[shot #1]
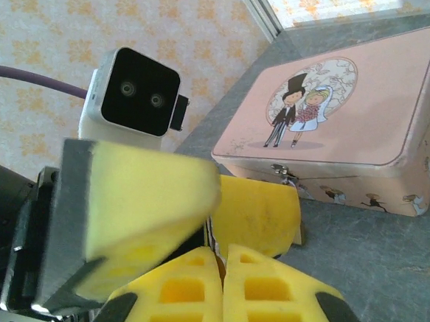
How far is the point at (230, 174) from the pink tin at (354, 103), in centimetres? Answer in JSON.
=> {"result_cm": 24.6}
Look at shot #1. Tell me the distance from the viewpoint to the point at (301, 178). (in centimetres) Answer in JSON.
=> {"result_cm": 31.2}
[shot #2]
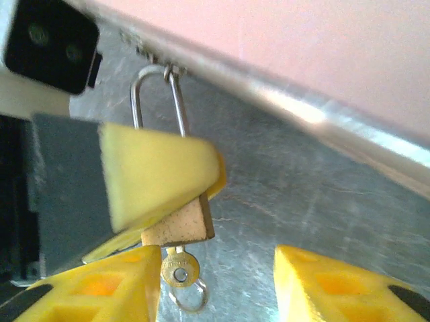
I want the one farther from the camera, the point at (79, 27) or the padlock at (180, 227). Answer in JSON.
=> {"result": "point at (79, 27)"}
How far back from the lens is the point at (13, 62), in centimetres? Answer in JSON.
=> {"result_cm": 11.1}
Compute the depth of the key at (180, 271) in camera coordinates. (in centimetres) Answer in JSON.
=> {"result_cm": 10.3}
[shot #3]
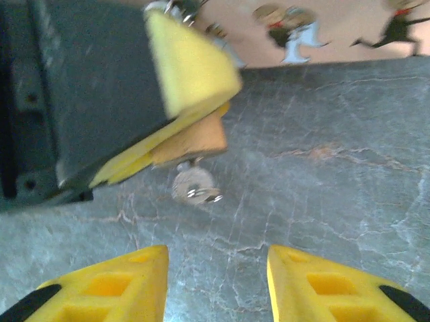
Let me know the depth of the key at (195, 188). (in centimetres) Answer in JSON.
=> {"result_cm": 10.5}
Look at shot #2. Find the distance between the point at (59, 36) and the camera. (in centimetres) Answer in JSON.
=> {"result_cm": 12.5}
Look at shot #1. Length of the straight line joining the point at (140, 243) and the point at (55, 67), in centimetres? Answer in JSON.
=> {"result_cm": 63.8}
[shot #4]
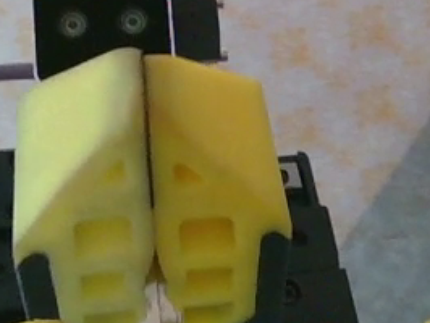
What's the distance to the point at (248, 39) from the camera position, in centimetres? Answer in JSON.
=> {"result_cm": 71.4}
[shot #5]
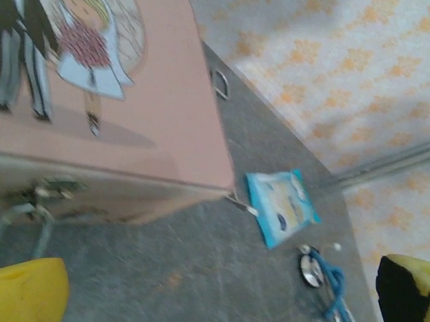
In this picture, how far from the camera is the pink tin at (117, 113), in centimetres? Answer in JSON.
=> {"result_cm": 16.2}
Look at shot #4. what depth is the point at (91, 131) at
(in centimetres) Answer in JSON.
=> {"result_cm": 10.3}
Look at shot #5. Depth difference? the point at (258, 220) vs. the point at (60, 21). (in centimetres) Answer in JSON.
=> {"result_cm": 26.6}
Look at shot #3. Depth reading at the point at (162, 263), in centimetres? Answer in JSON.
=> {"result_cm": 8.4}
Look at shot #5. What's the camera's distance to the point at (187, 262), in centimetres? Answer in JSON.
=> {"result_cm": 29.2}
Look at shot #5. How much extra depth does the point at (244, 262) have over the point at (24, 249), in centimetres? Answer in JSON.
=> {"result_cm": 17.3}
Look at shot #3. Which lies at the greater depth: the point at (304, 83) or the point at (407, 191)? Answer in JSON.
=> {"result": "point at (304, 83)"}
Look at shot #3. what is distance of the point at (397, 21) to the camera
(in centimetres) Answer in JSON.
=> {"result_cm": 9.6}
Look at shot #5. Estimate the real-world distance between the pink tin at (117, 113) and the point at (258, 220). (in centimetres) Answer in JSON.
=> {"result_cm": 29.1}
